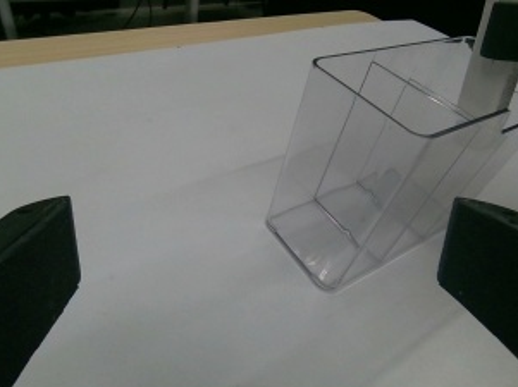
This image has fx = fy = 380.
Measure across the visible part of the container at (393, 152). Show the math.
Real size ≈ 15.8 cm
Edges: (286, 247), (470, 45)
Apparent size = √((470 - 286)² + (247 - 45)²) = 273 px
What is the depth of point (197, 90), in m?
0.324
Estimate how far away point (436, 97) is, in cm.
19.4
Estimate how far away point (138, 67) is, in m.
0.335
